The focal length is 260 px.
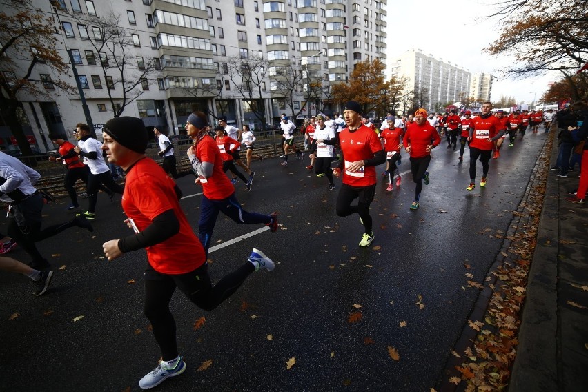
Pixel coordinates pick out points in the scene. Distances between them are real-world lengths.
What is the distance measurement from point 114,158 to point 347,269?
3.17m

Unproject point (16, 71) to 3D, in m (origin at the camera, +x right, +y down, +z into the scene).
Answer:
(-30.48, -13.67, 28.78)

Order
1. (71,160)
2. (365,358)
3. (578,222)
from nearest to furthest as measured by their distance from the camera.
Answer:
1. (365,358)
2. (578,222)
3. (71,160)

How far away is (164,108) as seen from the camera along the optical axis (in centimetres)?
3978

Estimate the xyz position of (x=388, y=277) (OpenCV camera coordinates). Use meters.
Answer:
(1.31, 1.13, 3.61)

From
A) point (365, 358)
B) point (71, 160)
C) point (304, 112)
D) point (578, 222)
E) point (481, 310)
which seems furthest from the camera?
point (304, 112)

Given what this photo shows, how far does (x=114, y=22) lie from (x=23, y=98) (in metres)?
13.9

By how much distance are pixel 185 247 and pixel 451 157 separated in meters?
14.3

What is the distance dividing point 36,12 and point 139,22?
1116cm

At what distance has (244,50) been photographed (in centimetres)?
4666

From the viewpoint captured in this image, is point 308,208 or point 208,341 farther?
point 308,208

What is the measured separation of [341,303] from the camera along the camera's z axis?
124 inches

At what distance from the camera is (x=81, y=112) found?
34.1 metres

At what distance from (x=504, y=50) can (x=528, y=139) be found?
7725 millimetres

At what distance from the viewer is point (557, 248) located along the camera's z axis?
152 inches

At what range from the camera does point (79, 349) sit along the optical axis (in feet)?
8.91

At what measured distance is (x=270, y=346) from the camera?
260 centimetres

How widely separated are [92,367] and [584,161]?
8805mm

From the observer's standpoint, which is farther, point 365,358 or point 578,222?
point 578,222

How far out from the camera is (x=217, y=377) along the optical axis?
2311mm

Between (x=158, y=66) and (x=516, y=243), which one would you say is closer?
(x=516, y=243)

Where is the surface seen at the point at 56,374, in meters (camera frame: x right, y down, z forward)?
(-2.21, 1.67, 2.45)

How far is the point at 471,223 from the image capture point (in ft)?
17.1
